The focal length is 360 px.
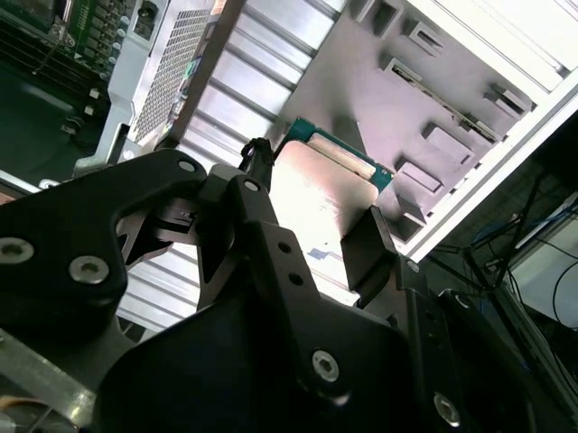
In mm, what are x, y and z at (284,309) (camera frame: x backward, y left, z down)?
(-71, 1, 19)

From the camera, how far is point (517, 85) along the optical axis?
36.3 cm

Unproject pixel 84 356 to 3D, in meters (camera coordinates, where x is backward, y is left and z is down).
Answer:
(-0.060, 0.035, 0.024)

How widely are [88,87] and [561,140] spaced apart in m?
1.38

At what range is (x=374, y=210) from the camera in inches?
5.91

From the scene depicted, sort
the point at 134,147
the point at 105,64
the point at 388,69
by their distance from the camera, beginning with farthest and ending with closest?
the point at 105,64 → the point at 388,69 → the point at 134,147

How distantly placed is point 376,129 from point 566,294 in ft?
4.90

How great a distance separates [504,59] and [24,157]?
1.476ft

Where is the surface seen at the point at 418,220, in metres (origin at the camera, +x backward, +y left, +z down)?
(-0.402, -0.147, 0.008)

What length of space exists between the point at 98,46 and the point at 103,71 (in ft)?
0.08

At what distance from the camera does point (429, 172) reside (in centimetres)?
41.1

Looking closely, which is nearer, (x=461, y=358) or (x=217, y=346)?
(x=217, y=346)

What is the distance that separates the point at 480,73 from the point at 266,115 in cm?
22.3

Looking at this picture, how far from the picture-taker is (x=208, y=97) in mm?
389

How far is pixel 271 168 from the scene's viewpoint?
0.442 feet

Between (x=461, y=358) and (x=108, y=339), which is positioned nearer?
(x=108, y=339)

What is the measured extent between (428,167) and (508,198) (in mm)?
1141

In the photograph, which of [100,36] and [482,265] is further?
[482,265]

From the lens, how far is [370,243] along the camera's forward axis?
0.461 feet

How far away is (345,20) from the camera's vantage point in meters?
0.34

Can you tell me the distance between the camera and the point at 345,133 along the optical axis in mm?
370

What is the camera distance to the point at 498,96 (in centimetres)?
34.6

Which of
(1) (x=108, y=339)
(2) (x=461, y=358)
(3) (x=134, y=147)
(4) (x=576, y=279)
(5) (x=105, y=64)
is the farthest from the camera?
(4) (x=576, y=279)
